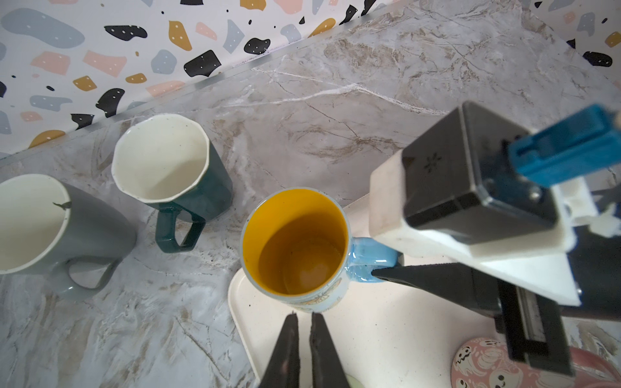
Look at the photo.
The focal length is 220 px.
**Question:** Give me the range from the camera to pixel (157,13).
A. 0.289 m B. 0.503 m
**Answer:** A

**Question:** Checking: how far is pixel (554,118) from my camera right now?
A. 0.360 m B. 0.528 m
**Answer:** A

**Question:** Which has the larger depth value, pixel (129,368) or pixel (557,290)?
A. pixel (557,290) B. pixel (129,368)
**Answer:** B

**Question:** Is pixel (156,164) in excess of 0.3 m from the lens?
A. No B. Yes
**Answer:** A

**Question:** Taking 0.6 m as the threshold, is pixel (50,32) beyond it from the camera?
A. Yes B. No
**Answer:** B

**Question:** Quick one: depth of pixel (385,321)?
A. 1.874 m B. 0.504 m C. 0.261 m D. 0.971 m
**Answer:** C

